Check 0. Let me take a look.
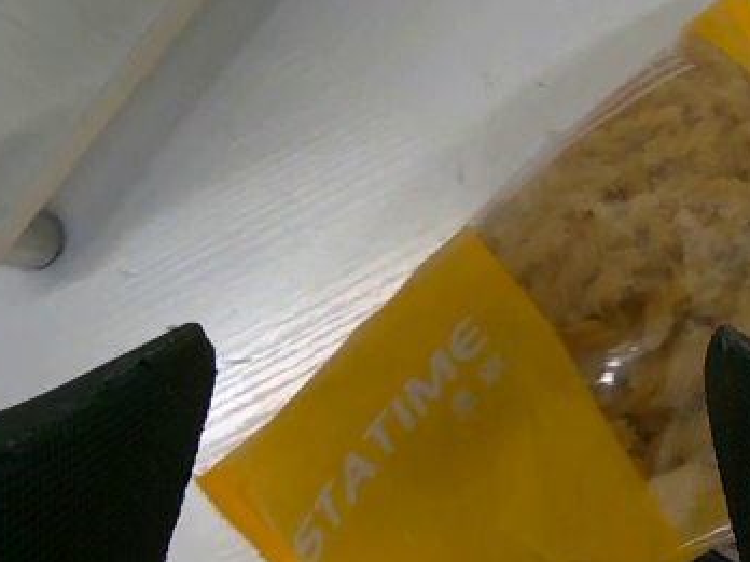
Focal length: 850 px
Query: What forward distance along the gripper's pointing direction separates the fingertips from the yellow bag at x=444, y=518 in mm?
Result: 8
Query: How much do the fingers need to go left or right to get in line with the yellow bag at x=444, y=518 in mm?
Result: left: 6
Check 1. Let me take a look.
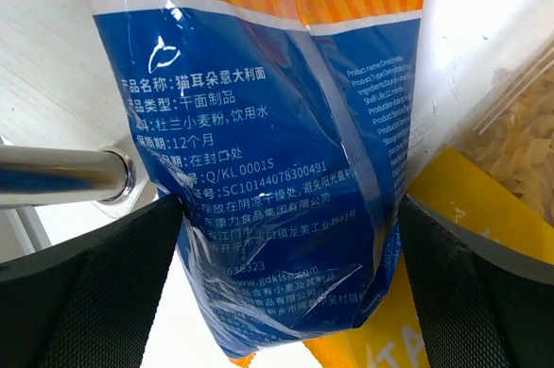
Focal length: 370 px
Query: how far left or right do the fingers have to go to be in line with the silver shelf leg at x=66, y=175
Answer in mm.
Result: left: 95
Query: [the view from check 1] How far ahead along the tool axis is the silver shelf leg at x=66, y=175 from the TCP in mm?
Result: 12
